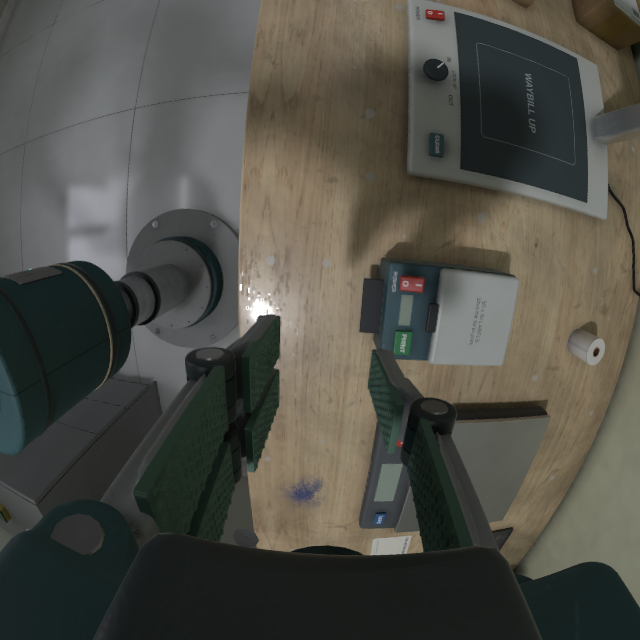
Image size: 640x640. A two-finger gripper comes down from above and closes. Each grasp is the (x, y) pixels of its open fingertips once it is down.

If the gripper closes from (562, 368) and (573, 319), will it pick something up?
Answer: No

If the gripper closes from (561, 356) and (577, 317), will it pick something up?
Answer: No

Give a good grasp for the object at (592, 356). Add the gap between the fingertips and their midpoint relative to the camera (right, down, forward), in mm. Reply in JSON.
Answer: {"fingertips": [[575, 363], [592, 326]], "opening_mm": 65, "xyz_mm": [421, 40, 391]}

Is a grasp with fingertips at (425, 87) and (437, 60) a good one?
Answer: Yes

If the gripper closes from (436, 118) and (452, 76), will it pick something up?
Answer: No

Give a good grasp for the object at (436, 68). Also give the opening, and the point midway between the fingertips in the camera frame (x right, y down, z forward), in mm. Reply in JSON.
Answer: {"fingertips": [[414, 62], [450, 85]], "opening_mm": 53, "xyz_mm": [139, -302, 298]}

